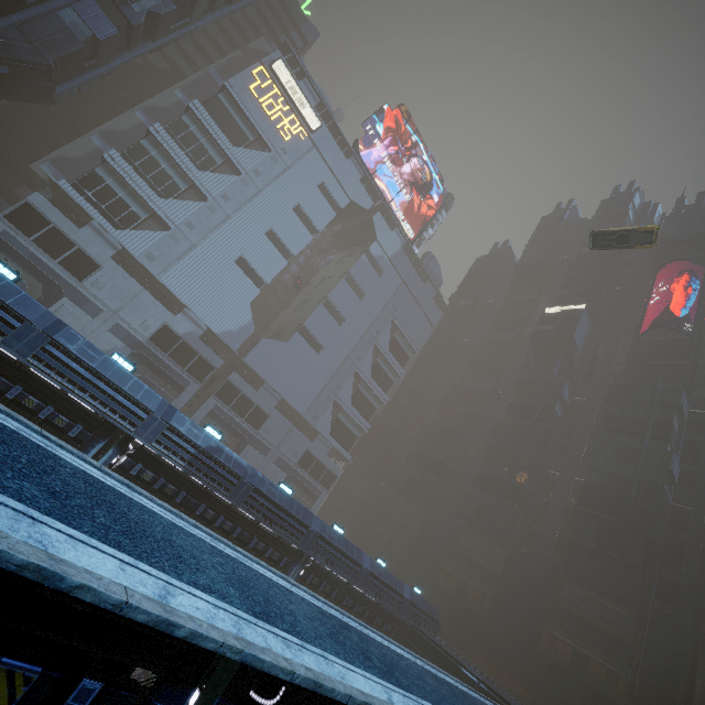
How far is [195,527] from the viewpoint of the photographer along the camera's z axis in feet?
26.8

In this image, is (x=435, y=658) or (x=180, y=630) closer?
(x=180, y=630)

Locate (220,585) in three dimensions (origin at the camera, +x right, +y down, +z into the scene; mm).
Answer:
(-2106, 3728, 5641)

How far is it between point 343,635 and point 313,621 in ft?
4.32

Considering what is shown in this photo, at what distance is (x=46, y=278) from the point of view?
3381 centimetres

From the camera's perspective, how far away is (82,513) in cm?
454

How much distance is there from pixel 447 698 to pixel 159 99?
188 ft

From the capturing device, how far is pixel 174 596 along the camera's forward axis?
420 cm

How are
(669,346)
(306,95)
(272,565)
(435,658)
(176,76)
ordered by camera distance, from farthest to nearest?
(176,76), (306,95), (669,346), (435,658), (272,565)

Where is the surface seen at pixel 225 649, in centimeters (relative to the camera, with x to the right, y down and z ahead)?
(-143, 334, 396)

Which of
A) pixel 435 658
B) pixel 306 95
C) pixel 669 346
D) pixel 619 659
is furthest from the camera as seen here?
pixel 306 95

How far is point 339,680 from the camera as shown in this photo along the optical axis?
551cm

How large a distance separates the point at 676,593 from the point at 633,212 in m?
65.5

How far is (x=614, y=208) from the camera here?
68.7 metres

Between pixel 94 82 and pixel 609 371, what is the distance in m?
71.5

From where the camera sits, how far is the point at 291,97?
4906 cm

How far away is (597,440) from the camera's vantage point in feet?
134

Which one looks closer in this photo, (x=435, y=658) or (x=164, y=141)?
(x=435, y=658)

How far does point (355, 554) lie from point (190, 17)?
56.8m

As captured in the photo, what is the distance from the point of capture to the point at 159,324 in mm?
39719

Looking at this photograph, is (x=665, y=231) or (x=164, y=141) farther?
(x=665, y=231)

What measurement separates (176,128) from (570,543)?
64831 mm

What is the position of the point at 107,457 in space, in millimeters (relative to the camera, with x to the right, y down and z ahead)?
(-11255, 4831, 16188)
